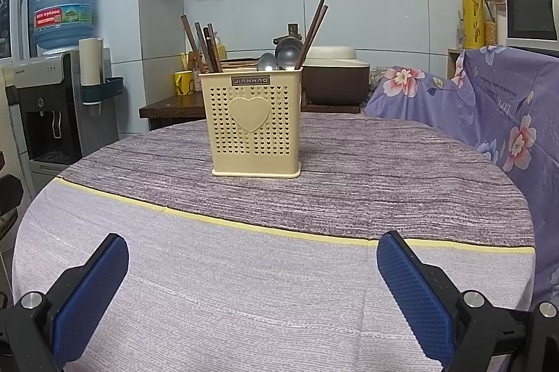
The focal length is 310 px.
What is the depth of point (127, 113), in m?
1.209
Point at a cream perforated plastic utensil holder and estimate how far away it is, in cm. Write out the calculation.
Location: (253, 109)
Endpoints: (251, 72), (251, 176)
Span in the image = 176 - 72 = 104 px
Real span ≈ 15.3 cm
Distance = focal length * real span / span in the image = 310 * 15.3 / 104 = 45.6 cm
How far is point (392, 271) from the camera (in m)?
0.096
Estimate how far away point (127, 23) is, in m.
1.088
